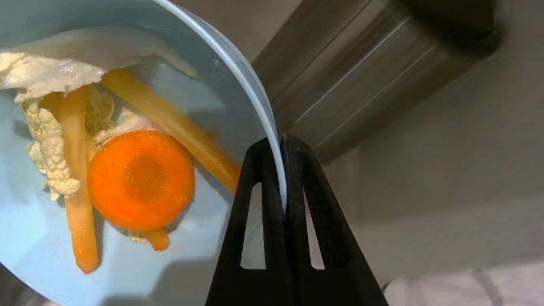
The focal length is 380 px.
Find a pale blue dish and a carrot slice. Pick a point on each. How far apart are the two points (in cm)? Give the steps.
Pale blue dish: pixel (142, 293), depth ≈ 17.0 cm
Carrot slice: pixel (142, 166), depth ≈ 16.3 cm
Offset across the image ≈ 5.6 cm
Depth offset = 17.0 − 16.3 = 0.7 cm
Distance = √(offset across the image² + depth offset²) = √(5.6² + 0.7²) = 5.6 cm
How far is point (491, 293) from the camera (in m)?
0.748
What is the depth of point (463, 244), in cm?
46.8
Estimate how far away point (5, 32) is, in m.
0.127
